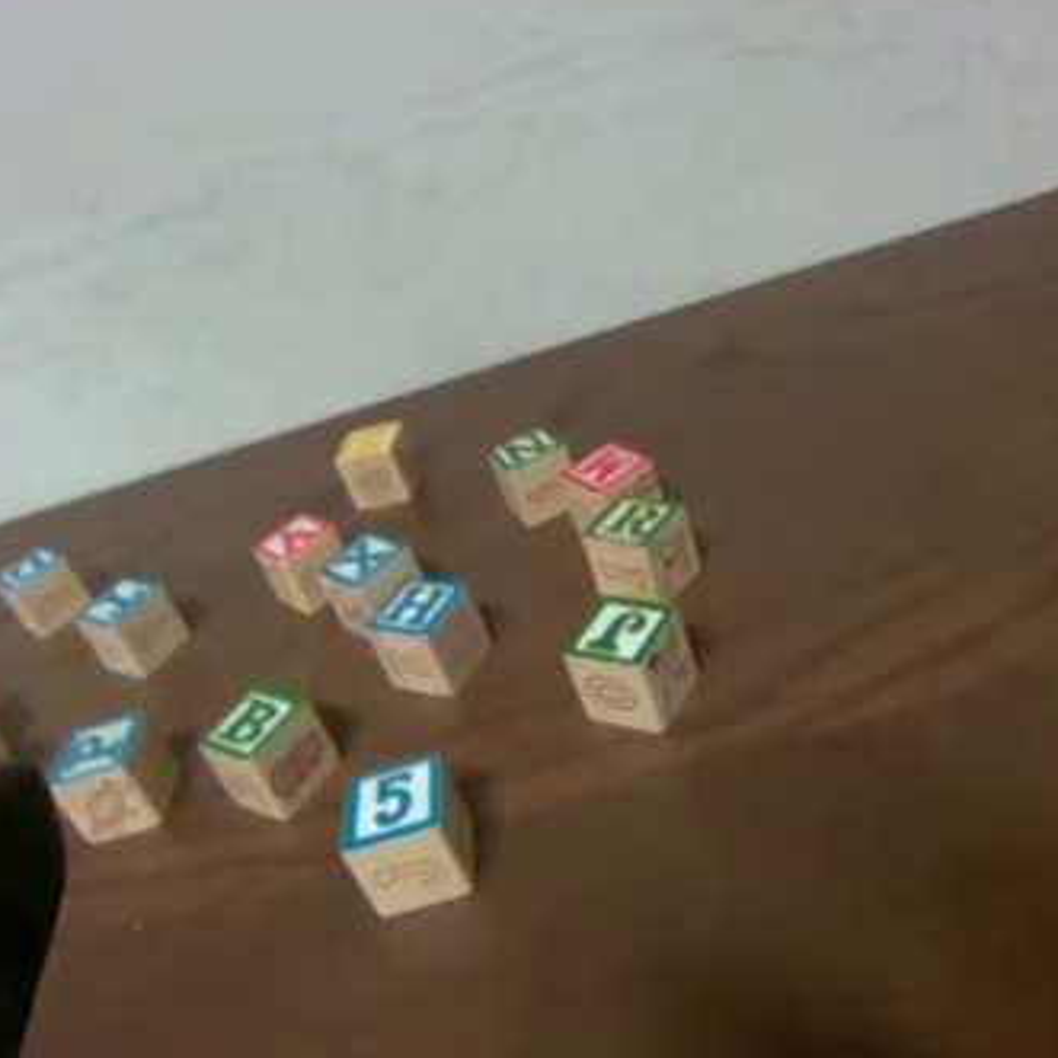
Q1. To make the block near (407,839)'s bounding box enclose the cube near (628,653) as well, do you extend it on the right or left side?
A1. right

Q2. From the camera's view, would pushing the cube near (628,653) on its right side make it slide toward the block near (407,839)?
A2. yes

